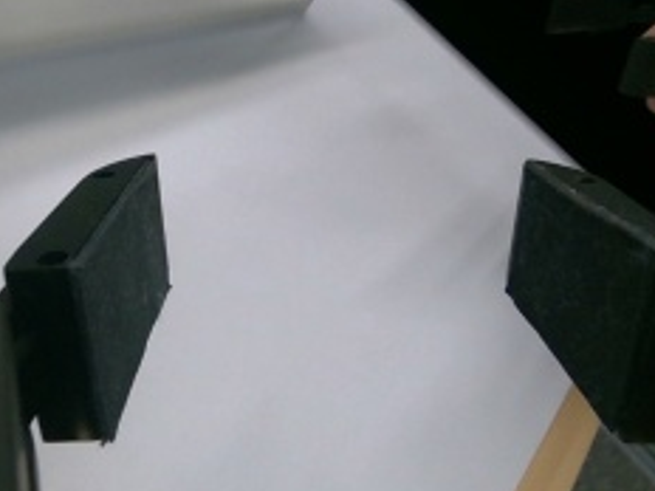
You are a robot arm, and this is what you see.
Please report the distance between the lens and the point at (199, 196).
29.2 cm.
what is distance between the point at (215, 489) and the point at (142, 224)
14.7 cm.
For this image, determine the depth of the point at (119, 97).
30.3 cm.
